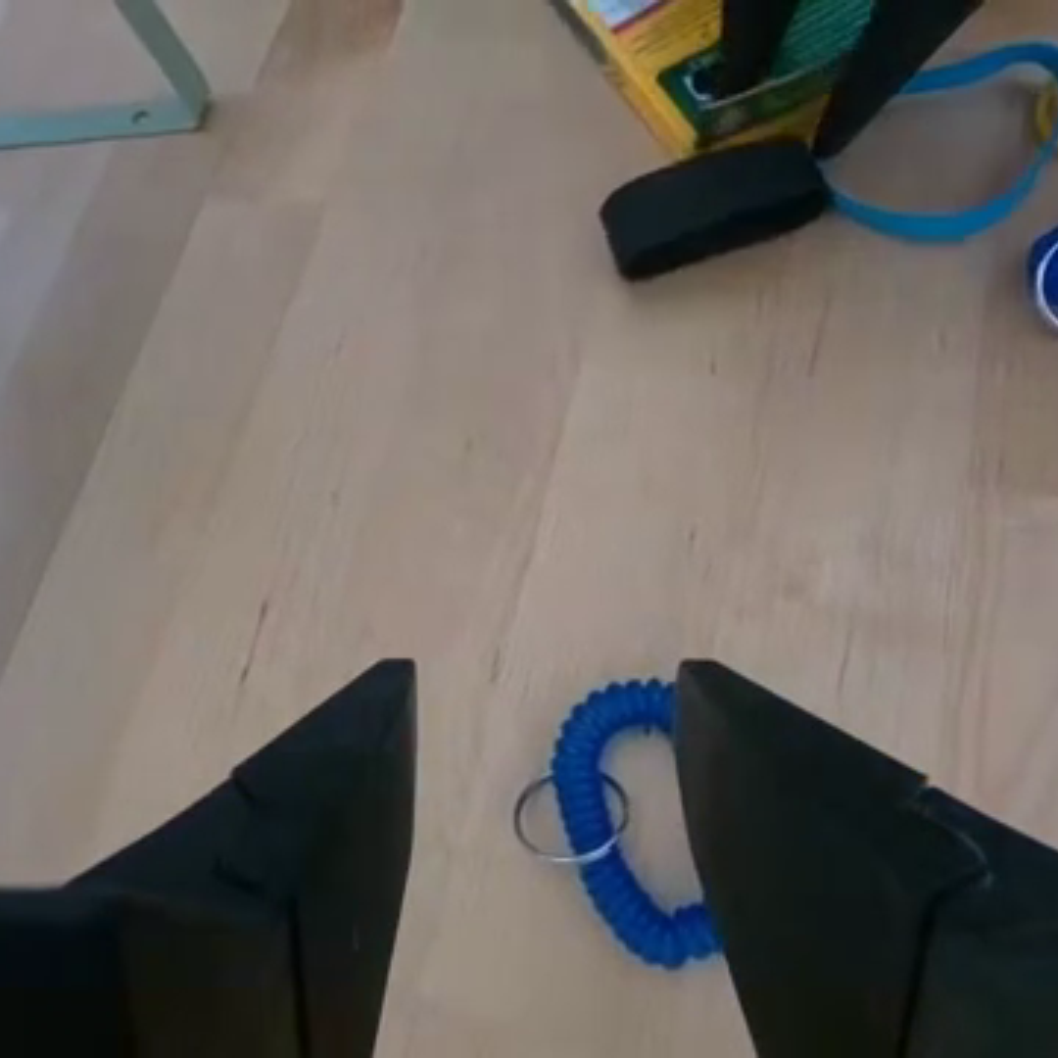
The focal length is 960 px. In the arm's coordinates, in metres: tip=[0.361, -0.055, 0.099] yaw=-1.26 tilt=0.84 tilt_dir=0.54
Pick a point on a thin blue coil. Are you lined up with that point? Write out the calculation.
Thin blue coil: at (671, 938)
Spot straight below the gripper: (631, 844)
Offset right in the image ≈ 0.007 m
Offset up in the image ≈ -0.020 m
Image right, in the arm's axes = (cos(yaw), sin(yaw)) = (cos(-1.26), sin(-1.26)) = (0.306, -0.952)
Image up, in the arm's axes = (-sin(yaw), cos(yaw)) = (0.952, 0.306)
Move = offset right × image right + offset up × image up = 0.007 × (0.306, -0.952) + (-0.020) × (0.952, 0.306) = (-0.017, -0.013) m
Goal = tip + move = (0.361, -0.055) + (-0.017, -0.013) = (0.344, -0.068) m
Length of the move = √((-0.017)² + (-0.013)²) = 0.021 m
Lined up (within 0.02 m)? 0.021 ≥ 0.02, so no
